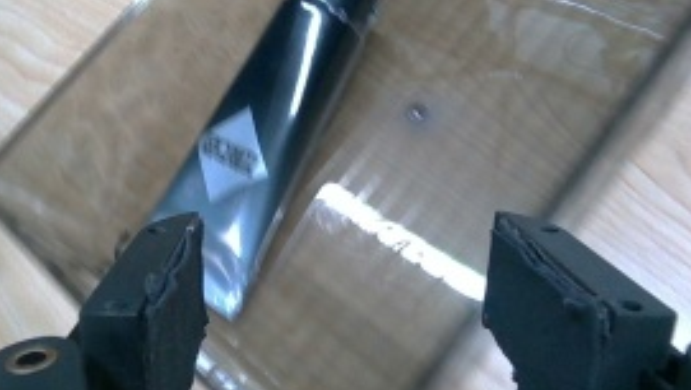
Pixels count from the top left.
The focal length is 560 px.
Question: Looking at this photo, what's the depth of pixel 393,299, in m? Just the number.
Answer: 0.204

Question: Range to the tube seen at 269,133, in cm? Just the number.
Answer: 21.7

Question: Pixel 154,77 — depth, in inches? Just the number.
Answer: 8.4

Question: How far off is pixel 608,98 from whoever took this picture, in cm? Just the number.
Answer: 21.7

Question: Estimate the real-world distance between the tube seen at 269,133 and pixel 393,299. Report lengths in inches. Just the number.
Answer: 3.1

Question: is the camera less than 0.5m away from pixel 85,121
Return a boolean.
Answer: True

